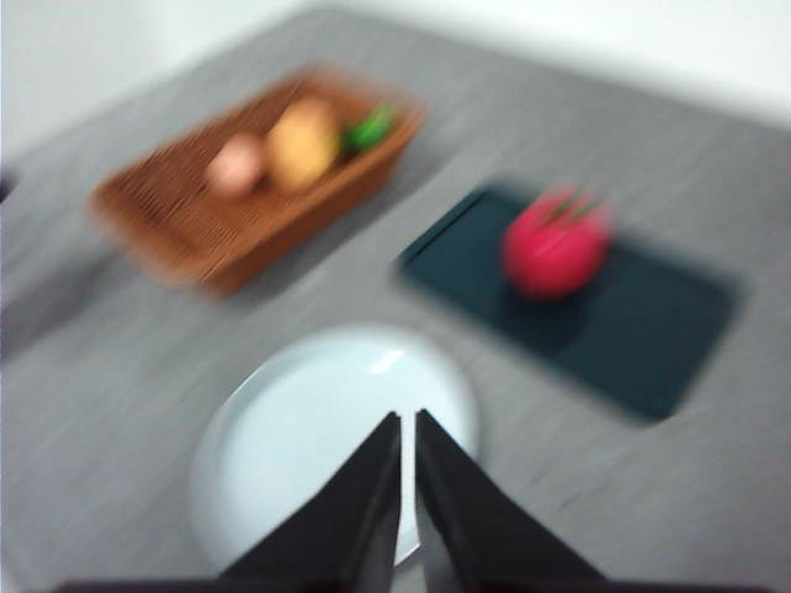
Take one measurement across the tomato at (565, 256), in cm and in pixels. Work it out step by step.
Physical size ≈ 7.7 cm
Edge pixels: (522, 213), (589, 280)
Size in the image = √((589 − 522)² + (280 − 213)²) = 95 px
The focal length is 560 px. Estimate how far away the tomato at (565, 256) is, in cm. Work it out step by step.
Depth = focal length × physical size / size in the image = 560 × 7.7 / 95 = 45.4 cm
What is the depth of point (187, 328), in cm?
49.4
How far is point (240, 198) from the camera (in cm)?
59.9
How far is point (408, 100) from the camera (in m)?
0.734
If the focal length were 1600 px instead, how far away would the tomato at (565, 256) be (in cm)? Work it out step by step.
Depth = focal length × physical size / size in the image = 1600 × 7.7 / 95 = 129.7 cm
